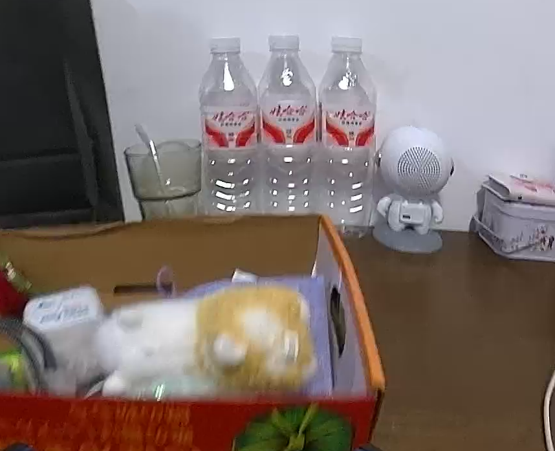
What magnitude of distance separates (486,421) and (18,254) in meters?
0.418

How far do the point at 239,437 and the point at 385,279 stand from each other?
28.6 centimetres

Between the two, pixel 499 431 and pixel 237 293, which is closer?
pixel 237 293

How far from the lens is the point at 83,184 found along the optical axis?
459 mm

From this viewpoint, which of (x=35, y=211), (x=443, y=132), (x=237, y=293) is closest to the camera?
(x=237, y=293)

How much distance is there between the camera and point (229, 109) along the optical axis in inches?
19.60

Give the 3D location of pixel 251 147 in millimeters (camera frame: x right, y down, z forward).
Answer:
(-25, -84, 514)

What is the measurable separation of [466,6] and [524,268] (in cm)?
30.5

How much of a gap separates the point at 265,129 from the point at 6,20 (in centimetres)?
29.5

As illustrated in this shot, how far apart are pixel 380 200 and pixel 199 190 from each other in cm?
20.6

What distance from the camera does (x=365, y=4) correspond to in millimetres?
502

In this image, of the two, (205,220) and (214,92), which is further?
(214,92)

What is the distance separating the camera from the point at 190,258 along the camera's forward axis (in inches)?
16.30

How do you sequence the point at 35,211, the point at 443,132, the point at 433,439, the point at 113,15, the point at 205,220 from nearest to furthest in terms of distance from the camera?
the point at 433,439 → the point at 205,220 → the point at 35,211 → the point at 113,15 → the point at 443,132

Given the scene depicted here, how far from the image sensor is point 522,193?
1.642ft

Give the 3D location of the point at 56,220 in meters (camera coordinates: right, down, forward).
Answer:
(-0.231, -0.012, 0.473)

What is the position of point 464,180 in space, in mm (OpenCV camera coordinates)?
(235, -65, 576)

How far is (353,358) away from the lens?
0.843 ft

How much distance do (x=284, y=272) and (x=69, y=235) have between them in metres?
0.194

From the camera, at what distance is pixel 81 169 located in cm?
45.3

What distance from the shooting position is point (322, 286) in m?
0.354

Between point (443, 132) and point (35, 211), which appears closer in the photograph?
point (35, 211)

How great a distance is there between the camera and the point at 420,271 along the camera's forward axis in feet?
1.576
